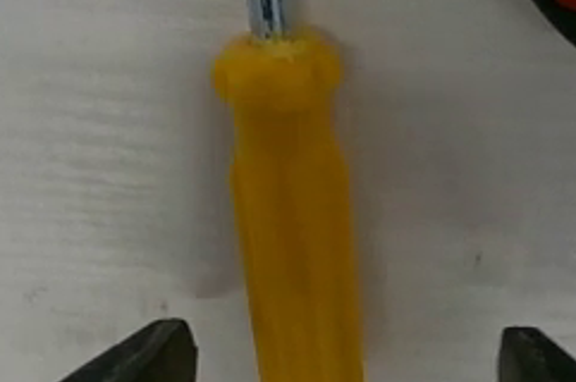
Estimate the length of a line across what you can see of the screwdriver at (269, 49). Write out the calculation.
True size ≈ 1.4 cm
Edges: (223, 53), (328, 45)
Size in the image = √((328 − 223)² + (53 − 45)²) = 105 px
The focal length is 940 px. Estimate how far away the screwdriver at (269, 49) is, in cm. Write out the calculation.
Depth = focal length × true size / size in the image = 940 × 1.4 / 105 = 12.5 cm
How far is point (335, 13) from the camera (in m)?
0.13
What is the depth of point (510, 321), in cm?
15.9
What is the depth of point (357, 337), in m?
0.15
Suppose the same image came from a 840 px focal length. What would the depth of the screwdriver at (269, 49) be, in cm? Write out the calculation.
Depth = focal length × true size / size in the image = 840 × 1.4 / 105 = 11.2 cm
